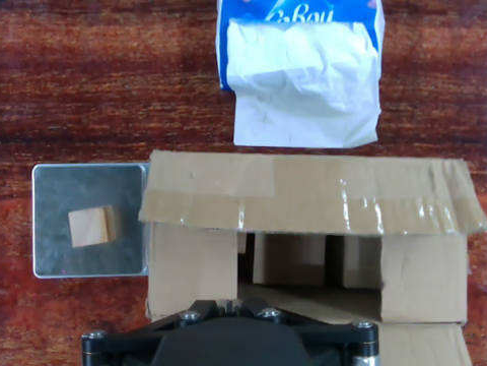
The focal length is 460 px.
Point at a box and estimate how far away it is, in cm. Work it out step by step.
Position in the image: (399, 199)
Edge pixels: (150, 255), (467, 263)
Size in the image = √((467 - 150)² + (263 - 255)²) = 317 px
True size ≈ 21.2 cm
Depth = focal length × true size / size in the image = 460 × 21.2 / 317 = 30.8 cm
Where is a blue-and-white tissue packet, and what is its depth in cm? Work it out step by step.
Position in the image: (300, 46)
Edge pixels: (219, 73), (379, 73)
Size in the image = 379 - 219 = 160 px
True size ≈ 14.1 cm
Depth = focal length × true size / size in the image = 460 × 14.1 / 160 = 40.5 cm
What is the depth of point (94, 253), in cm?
43.0
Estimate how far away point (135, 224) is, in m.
0.43
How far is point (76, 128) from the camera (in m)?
0.45
